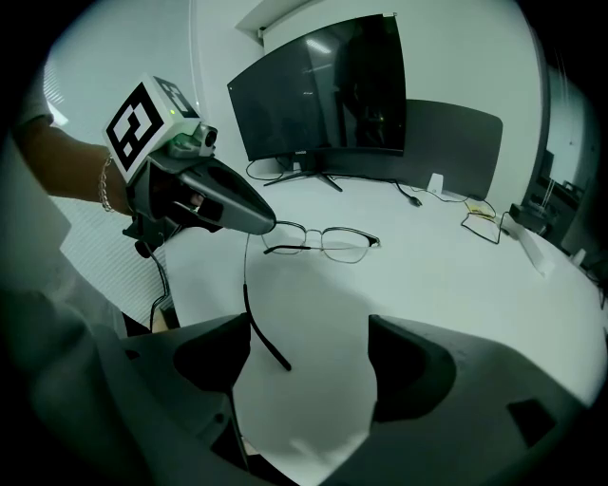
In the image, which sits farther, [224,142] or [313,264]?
[224,142]

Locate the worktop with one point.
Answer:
(457, 284)

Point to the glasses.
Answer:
(327,241)

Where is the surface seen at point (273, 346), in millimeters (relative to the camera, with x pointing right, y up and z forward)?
(-31, -96, 119)

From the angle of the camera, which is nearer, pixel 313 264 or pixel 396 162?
pixel 313 264

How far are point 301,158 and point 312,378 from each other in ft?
2.249

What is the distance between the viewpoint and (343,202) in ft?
1.100

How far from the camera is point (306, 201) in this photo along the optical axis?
0.368 metres

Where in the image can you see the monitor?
[323,85]

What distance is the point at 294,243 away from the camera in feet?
0.784

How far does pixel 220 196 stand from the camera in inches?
4.46

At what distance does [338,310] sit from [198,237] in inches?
14.26

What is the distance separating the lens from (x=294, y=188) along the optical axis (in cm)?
47.1

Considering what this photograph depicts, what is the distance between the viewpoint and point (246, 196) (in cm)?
14.4

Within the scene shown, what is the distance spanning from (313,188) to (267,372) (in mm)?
453

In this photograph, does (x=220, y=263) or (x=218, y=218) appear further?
(x=220, y=263)

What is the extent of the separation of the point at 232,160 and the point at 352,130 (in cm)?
70.3

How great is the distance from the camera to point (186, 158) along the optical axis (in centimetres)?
10.0

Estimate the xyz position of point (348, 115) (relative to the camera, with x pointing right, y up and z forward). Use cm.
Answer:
(10.9, 33.8, 29.1)

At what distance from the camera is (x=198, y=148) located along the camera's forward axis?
10.8 centimetres
